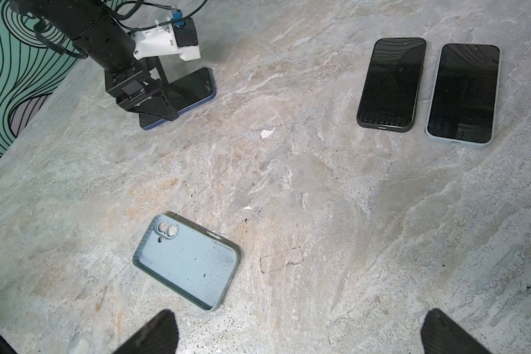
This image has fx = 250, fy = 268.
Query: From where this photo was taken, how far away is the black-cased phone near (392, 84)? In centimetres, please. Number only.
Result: 35.6
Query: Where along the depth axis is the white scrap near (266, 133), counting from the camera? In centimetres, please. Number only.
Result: 38.7
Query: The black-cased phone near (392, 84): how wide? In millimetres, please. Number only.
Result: 73
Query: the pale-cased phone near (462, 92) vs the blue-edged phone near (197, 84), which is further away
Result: blue-edged phone
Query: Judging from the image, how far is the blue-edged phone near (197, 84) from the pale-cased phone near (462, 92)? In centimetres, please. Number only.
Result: 41.9
